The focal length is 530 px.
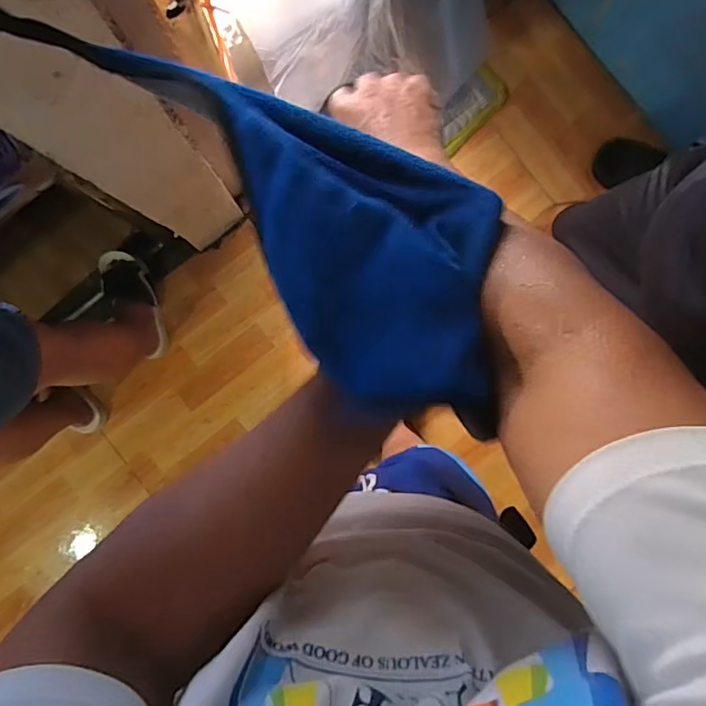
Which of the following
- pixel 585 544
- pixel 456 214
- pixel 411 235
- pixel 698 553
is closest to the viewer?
pixel 698 553

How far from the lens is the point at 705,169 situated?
1.981 feet

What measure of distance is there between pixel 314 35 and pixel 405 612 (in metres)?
0.797

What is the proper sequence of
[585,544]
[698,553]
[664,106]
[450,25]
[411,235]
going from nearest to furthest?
1. [698,553]
2. [585,544]
3. [411,235]
4. [450,25]
5. [664,106]

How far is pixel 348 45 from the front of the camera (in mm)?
902

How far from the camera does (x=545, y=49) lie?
1381mm

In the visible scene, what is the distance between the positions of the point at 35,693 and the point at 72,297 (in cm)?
129.9

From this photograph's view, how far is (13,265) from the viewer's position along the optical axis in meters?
1.243

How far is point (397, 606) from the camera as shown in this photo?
0.314 meters

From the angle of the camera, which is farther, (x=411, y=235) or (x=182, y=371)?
(x=182, y=371)

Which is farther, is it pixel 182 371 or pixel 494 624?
pixel 182 371

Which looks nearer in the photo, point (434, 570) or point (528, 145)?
point (434, 570)

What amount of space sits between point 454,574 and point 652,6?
135.4 cm

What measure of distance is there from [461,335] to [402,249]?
5.3 centimetres

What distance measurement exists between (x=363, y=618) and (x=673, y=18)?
1381 mm

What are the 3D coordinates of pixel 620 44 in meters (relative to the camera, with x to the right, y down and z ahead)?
(0.633, -0.738, 1.282)

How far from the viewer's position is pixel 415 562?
34.0cm

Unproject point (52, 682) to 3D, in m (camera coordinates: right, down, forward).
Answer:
(-0.127, 0.139, 0.217)

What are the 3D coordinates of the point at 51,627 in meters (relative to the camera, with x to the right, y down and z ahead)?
(-0.149, 0.135, 0.253)

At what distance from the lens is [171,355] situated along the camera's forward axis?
130.9 centimetres

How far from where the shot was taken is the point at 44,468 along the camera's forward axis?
1.321 meters

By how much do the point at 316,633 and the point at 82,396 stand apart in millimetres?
1172

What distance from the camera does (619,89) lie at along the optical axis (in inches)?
52.67
